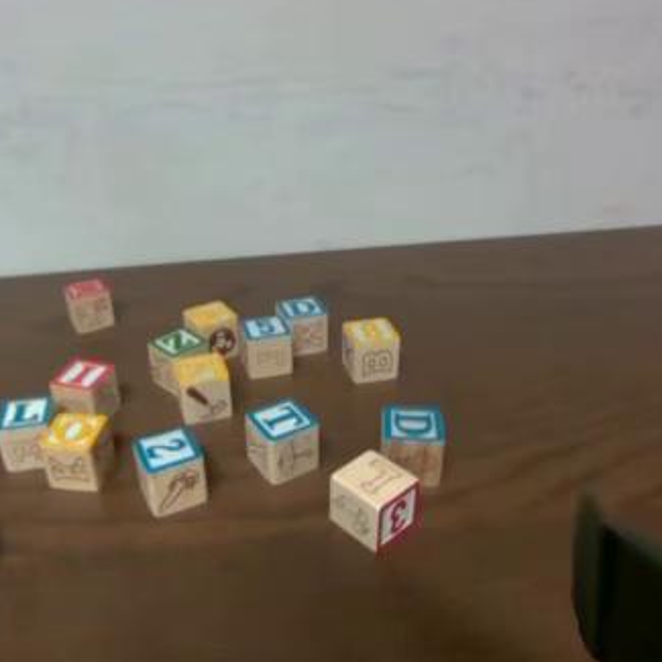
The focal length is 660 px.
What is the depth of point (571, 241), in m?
0.605
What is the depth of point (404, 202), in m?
0.606
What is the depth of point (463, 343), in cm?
46.5
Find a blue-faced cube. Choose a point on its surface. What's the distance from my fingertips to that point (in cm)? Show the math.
Where the fingertips would meet: at (236, 596), depth ≈ 9.5 cm
Blue-faced cube: at (282, 438), depth ≈ 34.1 cm
Forward = object depth - fingertip depth = 34.1 - 9.5 = 24.6 cm
Right of the fingertips ≈ 2.3 cm
Down from the fingertips ≈ 0.9 cm
Distance = √(forward² + right² + down²) = √(24.6² + 2.3² + 0.9²) = 24.7 cm
